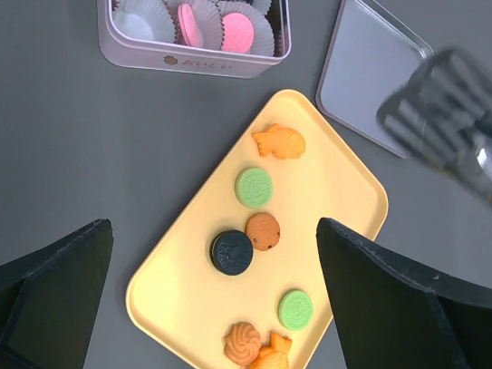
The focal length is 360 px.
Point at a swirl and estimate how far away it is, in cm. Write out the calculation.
Position in the image: (244, 339)
Opposite edges: (242, 323), (242, 365)
Apparent size = 365 − 323 = 42 px
Actual size ≈ 4.1 cm
Depth = focal length × actual size / apparent size = 360 × 4.1 / 42 = 35.1 cm
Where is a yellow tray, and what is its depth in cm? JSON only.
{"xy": [183, 303], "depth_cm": 34.6}
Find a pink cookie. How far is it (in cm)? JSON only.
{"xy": [239, 32], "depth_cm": 37.3}
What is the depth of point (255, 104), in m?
0.402
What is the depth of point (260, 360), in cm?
36.2
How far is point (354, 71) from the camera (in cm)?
46.9
